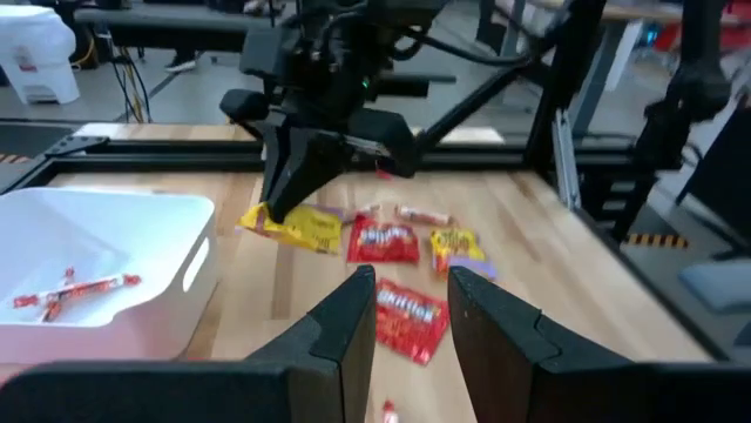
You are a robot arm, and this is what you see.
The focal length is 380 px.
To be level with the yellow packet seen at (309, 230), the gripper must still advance 18.3 centimetres.
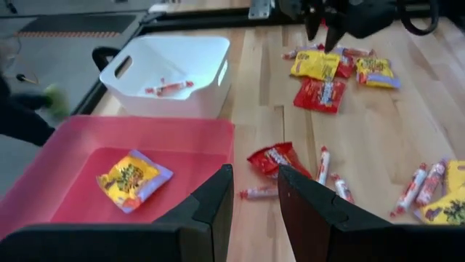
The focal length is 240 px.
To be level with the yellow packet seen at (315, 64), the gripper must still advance 36.3 centimetres.
